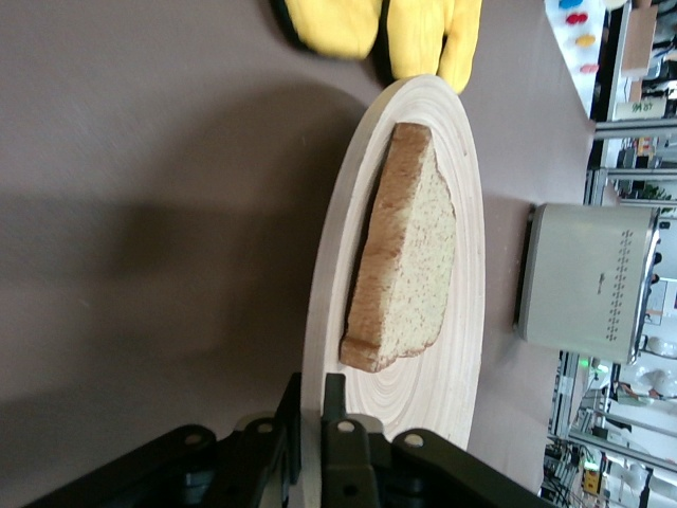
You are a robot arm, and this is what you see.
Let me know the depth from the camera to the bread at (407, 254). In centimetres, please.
17.7 centimetres.
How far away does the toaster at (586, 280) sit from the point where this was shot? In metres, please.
0.639 metres.
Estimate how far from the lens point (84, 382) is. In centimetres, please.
15.3 centimetres.
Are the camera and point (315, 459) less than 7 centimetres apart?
No.
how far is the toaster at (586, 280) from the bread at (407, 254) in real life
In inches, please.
23.0 inches.
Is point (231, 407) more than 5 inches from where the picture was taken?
Yes.
